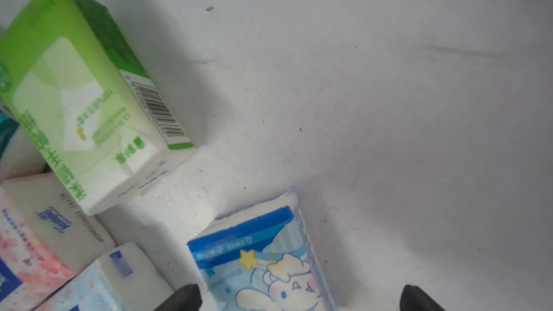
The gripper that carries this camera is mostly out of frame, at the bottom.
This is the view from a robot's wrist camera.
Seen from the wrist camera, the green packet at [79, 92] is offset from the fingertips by 0.087 m left.
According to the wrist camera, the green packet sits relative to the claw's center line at 0.077 m up.
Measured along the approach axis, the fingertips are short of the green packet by 0.025 m.
